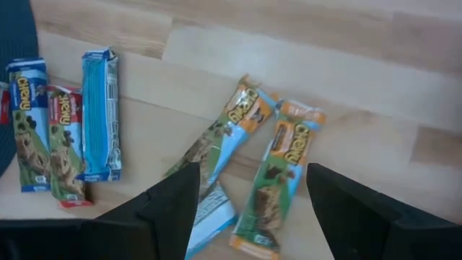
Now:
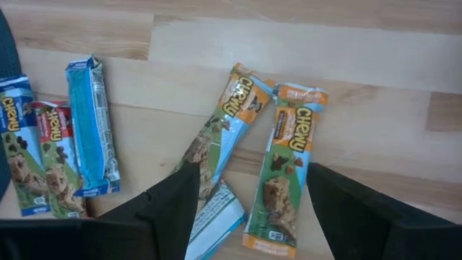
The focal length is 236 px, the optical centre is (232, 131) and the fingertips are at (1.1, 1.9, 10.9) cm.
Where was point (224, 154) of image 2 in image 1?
[222, 158]
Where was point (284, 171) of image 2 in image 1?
[276, 181]
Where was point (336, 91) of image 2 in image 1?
[334, 112]
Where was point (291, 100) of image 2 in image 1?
[292, 116]
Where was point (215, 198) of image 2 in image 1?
[209, 198]
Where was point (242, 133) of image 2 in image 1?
[243, 140]
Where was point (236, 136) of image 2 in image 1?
[236, 142]
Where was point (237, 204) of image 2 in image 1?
[229, 205]
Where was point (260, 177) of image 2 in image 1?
[254, 183]
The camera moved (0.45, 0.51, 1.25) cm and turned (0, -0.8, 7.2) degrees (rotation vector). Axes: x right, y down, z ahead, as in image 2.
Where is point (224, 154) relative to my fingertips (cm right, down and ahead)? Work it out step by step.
Same point in image 1: (222, 158)
Lens distortion: small
Corrected for the turn = (222, 158) rotated by (0, 0.8, -7.2) degrees = (229, 159)
Parallax in x = 229 - 224 = 5 px, too small to triangulate
Depth ~ 19.2 cm
Right of the camera = (x - centre x) * depth / focal length = (224 - 232) * 19.2 / 236 = -0.7 cm
Down from the camera = (y - centre y) * depth / focal length = (154 - 131) * 19.2 / 236 = 1.9 cm
From the fingertips = (right, down, depth) - fingertips = (-0.7, 1.9, 19.2) - (1.1, 1.9, 10.9) = (-1.8, 0.0, 8.3) cm
Between the fingers? no
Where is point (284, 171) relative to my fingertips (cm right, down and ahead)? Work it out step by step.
Same point in image 1: (276, 181)
Lens distortion: small
Corrected for the turn = (276, 181) rotated by (0, 0.8, -7.2) degrees = (285, 175)
Parallax in y = 175 - 171 = 4 px, too small to triangulate
Depth ~ 18.2 cm
Right of the camera = (x - centre x) * depth / focal length = (284 - 232) * 18.2 / 236 = 4.0 cm
Down from the camera = (y - centre y) * depth / focal length = (171 - 131) * 18.2 / 236 = 3.1 cm
From the fingertips = (right, down, depth) - fingertips = (4.0, 3.1, 18.2) - (1.1, 1.9, 10.9) = (2.9, 1.2, 7.3) cm
Between the fingers? no
